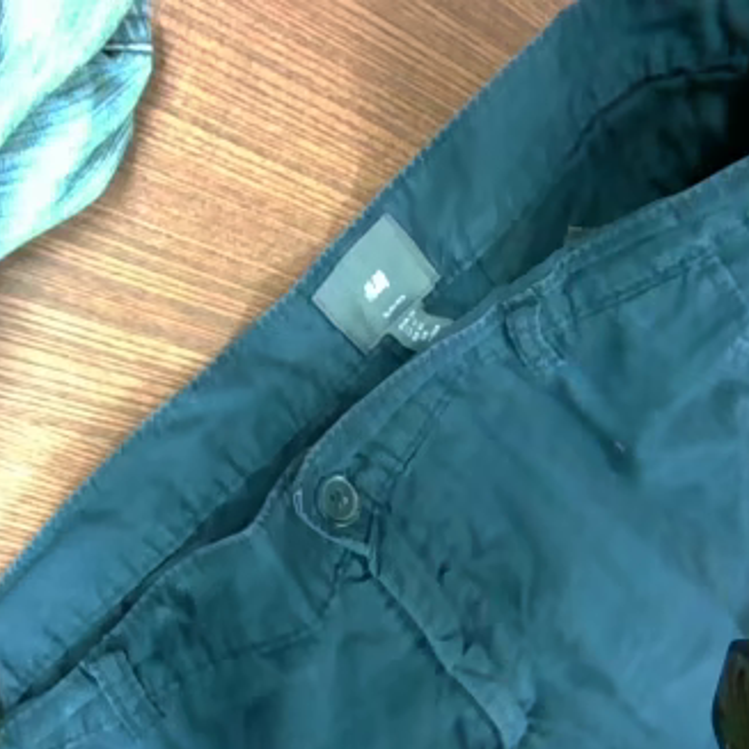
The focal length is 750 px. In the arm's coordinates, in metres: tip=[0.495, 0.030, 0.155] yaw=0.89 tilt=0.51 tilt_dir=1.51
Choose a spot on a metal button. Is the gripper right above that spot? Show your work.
Metal button: pixel (340, 502)
Spot straight below the gripper: (155, 440)
Offset right in the image: about 0.056 m
Offset up in the image: about -0.022 m
Image right, in the arm's axes = (cos(yaw), sin(yaw)) = (cos(0.89), sin(0.89)) = (0.629, 0.777)
Image up, in the arm's axes = (-sin(yaw), cos(yaw)) = (-0.777, 0.629)
Move = offset right * image right + offset up * image up = 0.056 * (0.629, 0.777) + (-0.022) * (-0.777, 0.629) = (0.052, 0.030) m
Goal = tip + move = (0.495, 0.030) + (0.052, 0.030) = (0.547, 0.060) m
Distance to move = sqrt(0.052^2 + 0.030^2) = 0.060 m
Lined up (within 0.02 m)? 0.060 >= 0.02, so no
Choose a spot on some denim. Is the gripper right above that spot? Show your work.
Denim: pixel (58, 53)
Spot straight below the gripper: (155, 440)
Offset right in the image: about -0.025 m
Offset up in the image: about 0.103 m
Image right, in the arm's axes = (cos(yaw), sin(yaw)) = (cos(0.89), sin(0.89)) = (0.629, 0.777)
Image up, in the arm's axes = (-sin(yaw), cos(yaw)) = (-0.777, 0.629)
Move = offset right * image right + offset up * image up = -0.025 * (0.629, 0.777) + 0.103 * (-0.777, 0.629) = (-0.096, 0.045) m
Goal = tip + move = (0.495, 0.030) + (-0.096, 0.045) = (0.399, 0.075) m
Distance to move = sqrt((-0.096)^2 + 0.045^2) = 0.106 m
Lined up (within 0.02 m)? 0.106 >= 0.02, so no
